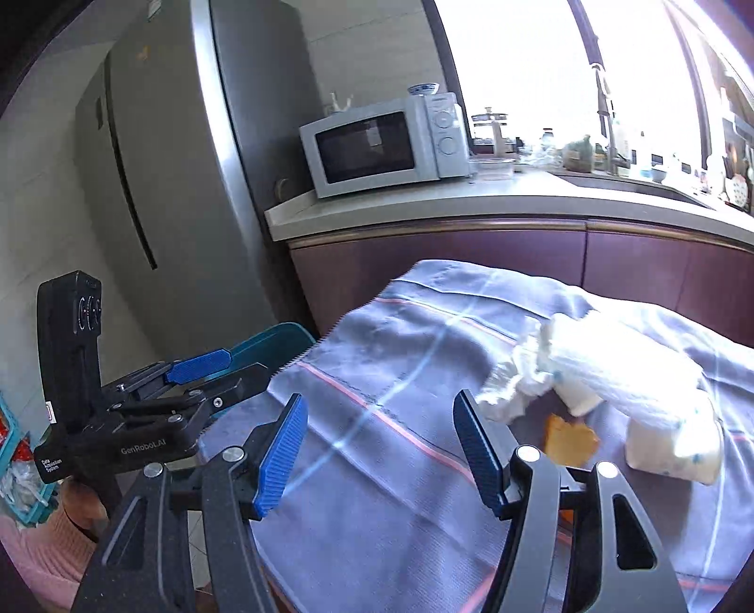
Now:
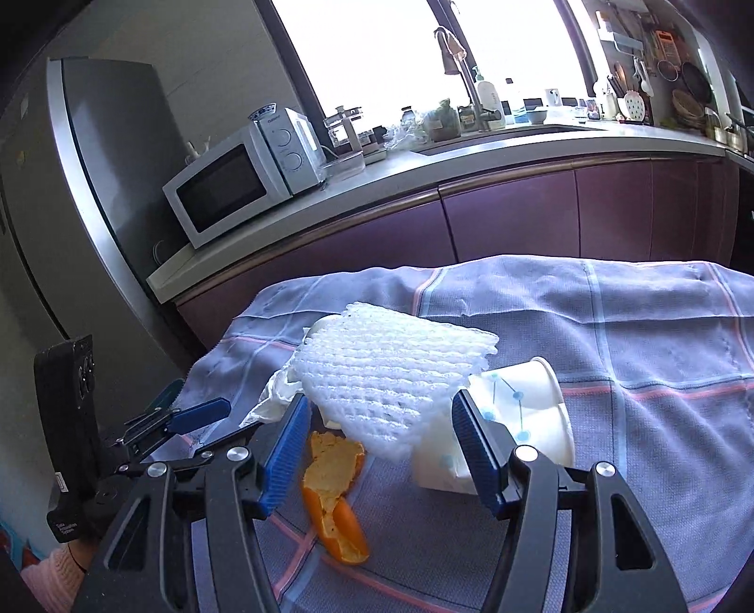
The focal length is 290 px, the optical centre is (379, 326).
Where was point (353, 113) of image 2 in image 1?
[500, 118]
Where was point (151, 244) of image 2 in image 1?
[274, 179]
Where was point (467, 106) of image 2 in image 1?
[602, 146]
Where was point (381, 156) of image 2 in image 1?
[520, 168]
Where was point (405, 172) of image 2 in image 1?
[566, 197]
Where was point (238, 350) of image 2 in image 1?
[419, 316]
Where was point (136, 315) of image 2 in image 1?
[245, 244]
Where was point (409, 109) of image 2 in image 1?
[550, 131]
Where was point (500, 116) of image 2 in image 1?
[629, 165]
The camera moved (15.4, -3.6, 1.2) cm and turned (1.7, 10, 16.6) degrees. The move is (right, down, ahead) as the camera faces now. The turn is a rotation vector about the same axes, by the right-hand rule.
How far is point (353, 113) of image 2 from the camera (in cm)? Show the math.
In image 1: (500, 118)
Lens distortion: too large to triangulate
Depth by eye ≈ 78.1 cm
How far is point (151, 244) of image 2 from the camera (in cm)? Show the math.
In image 1: (274, 179)
Lens distortion: too large to triangulate
Depth by eye ≈ 62.5 cm
